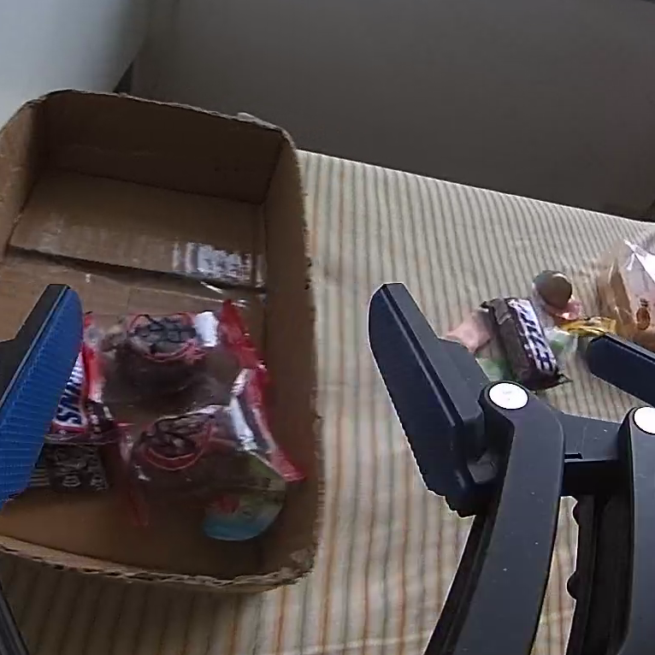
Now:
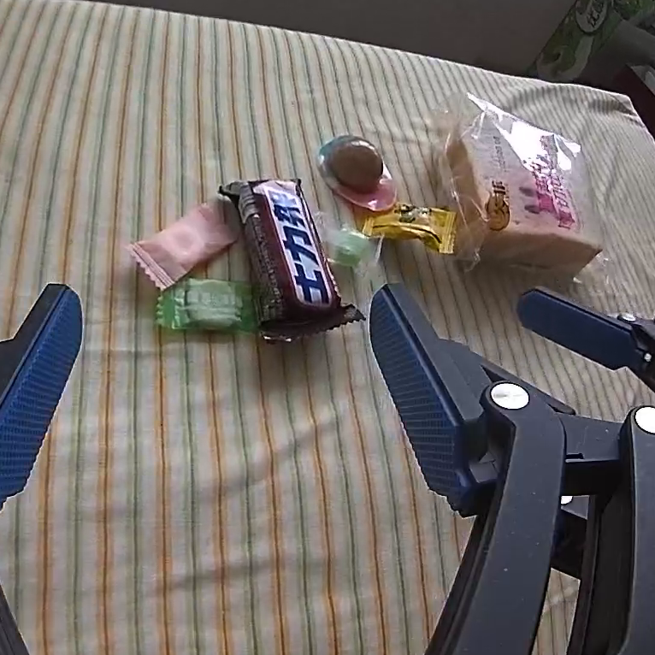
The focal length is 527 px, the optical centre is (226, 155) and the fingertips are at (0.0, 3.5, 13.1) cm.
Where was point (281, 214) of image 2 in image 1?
[524, 318]
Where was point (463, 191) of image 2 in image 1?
[620, 305]
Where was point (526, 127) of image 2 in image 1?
out of view
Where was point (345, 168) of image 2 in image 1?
[549, 291]
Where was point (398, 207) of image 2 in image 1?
[581, 317]
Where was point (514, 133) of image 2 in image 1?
[650, 265]
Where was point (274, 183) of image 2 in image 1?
[517, 300]
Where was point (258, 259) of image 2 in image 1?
[511, 346]
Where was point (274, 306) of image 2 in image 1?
[525, 373]
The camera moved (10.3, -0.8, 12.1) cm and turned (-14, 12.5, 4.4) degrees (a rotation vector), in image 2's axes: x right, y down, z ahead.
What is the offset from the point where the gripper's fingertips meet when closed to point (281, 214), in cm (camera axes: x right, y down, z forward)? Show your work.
Match in image 1: (524, 318)
Lens distortion: too large to triangulate
Estimated depth ≈ 21.1 cm
Right of the camera = (x - centre x) · depth / focal length = (281 - 226) · 21.1 / 527 = 2.2 cm
Down from the camera = (y - centre y) · depth / focal length = (214 - 155) · 21.1 / 527 = 2.4 cm
Offset = (right, down, depth) - fingertips = (2.2, 2.4, 21.1) - (0.0, 3.5, 13.1) = (2.2, -1.1, 8.0) cm
Would closing now pinch that exact spot? no
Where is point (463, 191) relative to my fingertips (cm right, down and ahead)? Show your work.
Match in image 1: (620, 305)
Lens distortion: too large to triangulate
Estimated depth ≈ 24.0 cm
Right of the camera ≈ 11.6 cm
Down from the camera ≈ 1.8 cm
Offset = (right, down, depth) - fingertips = (11.6, 1.8, 24.0) - (0.0, 3.5, 13.1) = (11.6, -1.7, 10.9) cm
Would closing now pinch that exact spot? no
